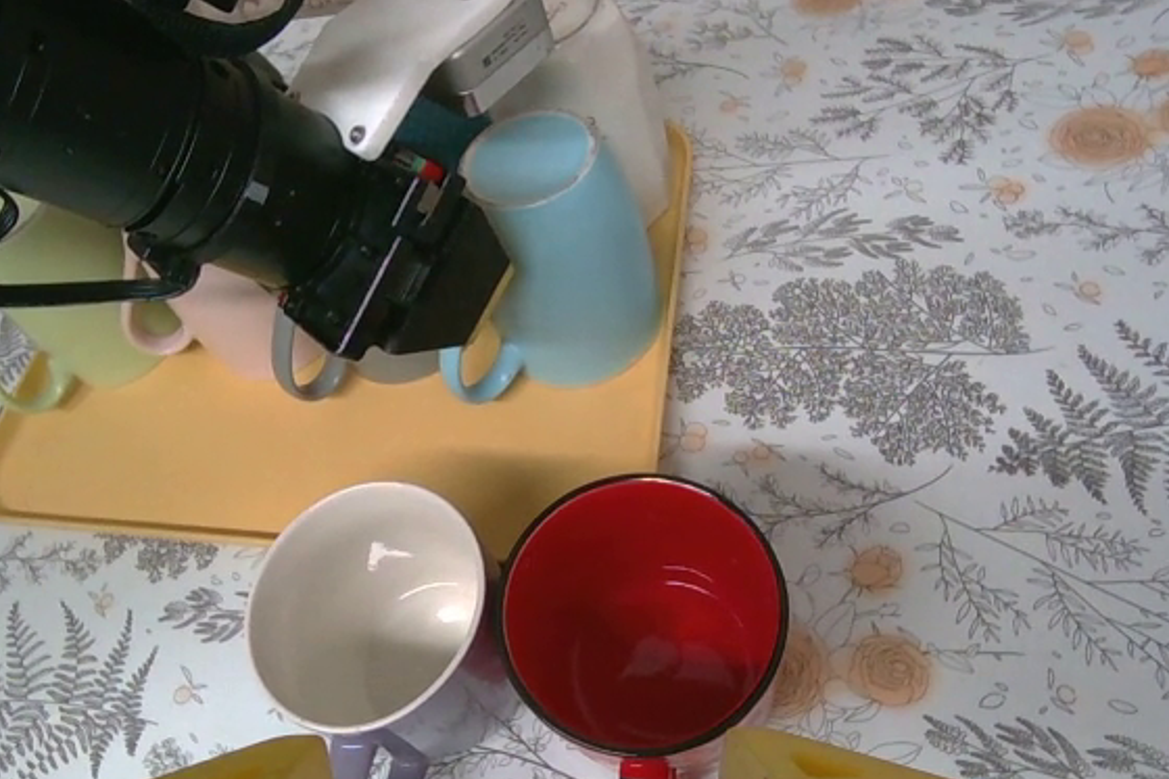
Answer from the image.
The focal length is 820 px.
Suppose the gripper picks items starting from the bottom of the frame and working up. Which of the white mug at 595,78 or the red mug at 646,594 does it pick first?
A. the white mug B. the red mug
B. the red mug
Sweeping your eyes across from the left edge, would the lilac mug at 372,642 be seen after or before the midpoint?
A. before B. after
A. before
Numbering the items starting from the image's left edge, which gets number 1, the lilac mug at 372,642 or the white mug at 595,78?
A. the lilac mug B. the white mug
A. the lilac mug
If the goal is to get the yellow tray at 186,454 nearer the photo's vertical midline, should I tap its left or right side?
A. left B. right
A. left
